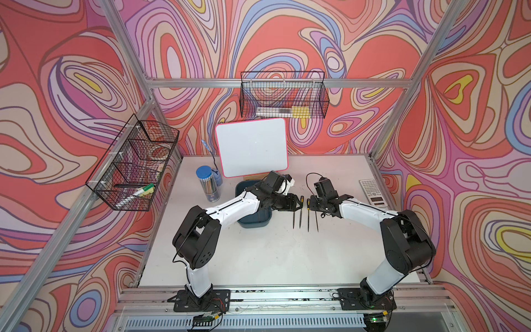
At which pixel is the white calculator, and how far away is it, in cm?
(370, 187), 106.4 cm
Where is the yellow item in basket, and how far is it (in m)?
(296, 110), 0.923 m
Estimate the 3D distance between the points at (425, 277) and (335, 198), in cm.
53.6
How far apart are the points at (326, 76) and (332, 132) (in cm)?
32.2
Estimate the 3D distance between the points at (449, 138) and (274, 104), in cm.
72.2
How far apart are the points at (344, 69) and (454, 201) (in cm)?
67.0
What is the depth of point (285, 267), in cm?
83.0
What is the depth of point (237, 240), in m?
0.913
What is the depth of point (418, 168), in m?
0.892
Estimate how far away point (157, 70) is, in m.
0.883
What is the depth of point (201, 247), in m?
0.470
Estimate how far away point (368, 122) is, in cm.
109.7
